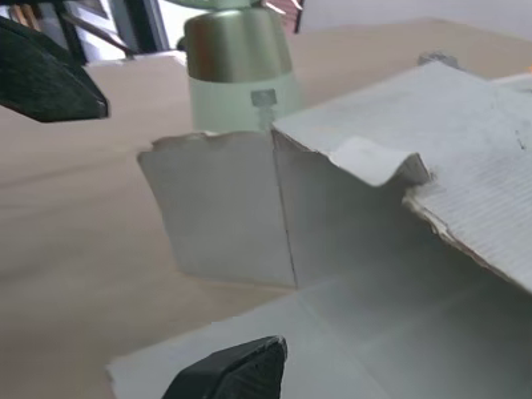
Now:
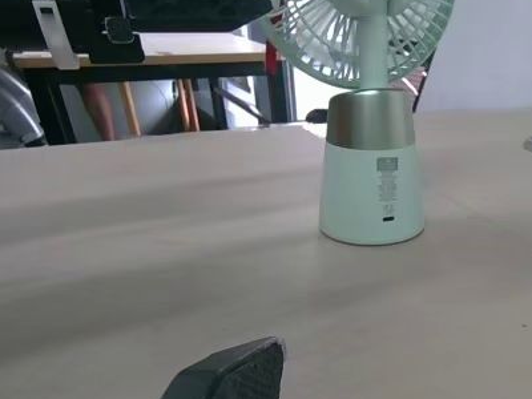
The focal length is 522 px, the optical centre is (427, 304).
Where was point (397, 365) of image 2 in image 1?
[297, 322]
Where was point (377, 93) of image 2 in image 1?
[238, 14]
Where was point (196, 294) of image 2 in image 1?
[58, 270]
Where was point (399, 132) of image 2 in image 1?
[272, 59]
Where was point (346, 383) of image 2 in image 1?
hidden
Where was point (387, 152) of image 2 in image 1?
[261, 83]
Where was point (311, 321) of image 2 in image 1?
[199, 285]
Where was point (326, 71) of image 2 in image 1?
out of view
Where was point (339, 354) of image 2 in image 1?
[233, 319]
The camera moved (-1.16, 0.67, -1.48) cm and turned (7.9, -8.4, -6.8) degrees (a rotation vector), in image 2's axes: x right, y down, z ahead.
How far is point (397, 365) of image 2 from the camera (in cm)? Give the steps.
Same point in image 1: (297, 322)
Lens distortion: small
Corrected for the turn = (297, 322) rotated by (-7.9, 8.4, 6.8) degrees = (369, 382)
Shift in x = 369 - 397 = -28 px
Pixels from centre = 369 - 427 = -58 px
Depth = (focal length * move right - pixels from centre * move ahead) / shift = (522 * (-1.16) - (-58) * (-1.48)) / (-28) = (-605.52 - 85.84) / (-28) = -691.36 / (-28) = 24.7 cm
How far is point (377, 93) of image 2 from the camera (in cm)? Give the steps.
Same point in image 1: (238, 14)
Lens distortion: too large to triangulate
Depth ~ 33.8 cm
